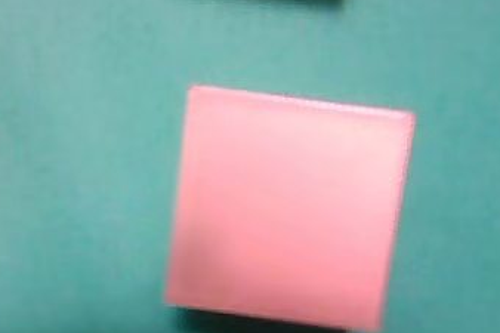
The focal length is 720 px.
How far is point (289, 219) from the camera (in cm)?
9.9
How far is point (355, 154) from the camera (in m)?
0.10
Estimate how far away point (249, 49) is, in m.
0.12
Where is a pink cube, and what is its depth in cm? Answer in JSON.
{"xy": [292, 182], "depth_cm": 9.9}
